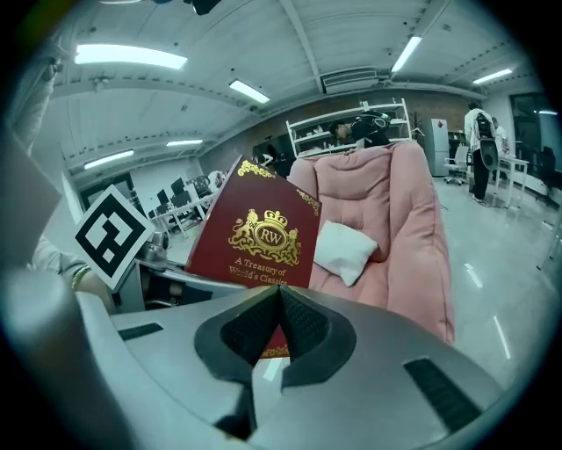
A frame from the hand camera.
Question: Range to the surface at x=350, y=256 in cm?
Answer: Roughly 43.1 cm from the viewpoint.

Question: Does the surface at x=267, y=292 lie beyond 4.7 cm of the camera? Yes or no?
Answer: Yes.

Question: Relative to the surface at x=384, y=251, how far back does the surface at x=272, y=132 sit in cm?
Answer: It's 299.6 cm deeper.

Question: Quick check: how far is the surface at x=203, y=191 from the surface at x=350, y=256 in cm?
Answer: They're about 256.3 cm apart.

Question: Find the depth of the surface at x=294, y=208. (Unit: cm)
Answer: It's about 21.1 cm away.

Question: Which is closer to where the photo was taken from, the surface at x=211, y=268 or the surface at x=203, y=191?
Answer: Going with the surface at x=211, y=268.

